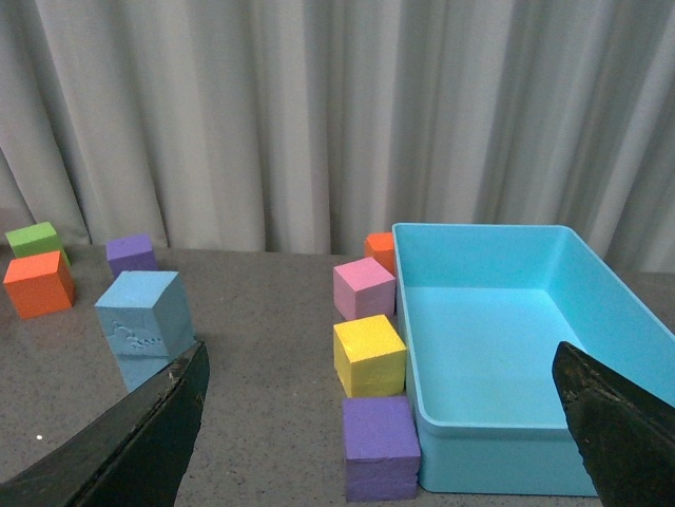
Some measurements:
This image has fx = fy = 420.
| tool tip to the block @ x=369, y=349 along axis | 24.0 cm |
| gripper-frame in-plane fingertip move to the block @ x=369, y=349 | right by 2.2 cm, down by 21.6 cm |
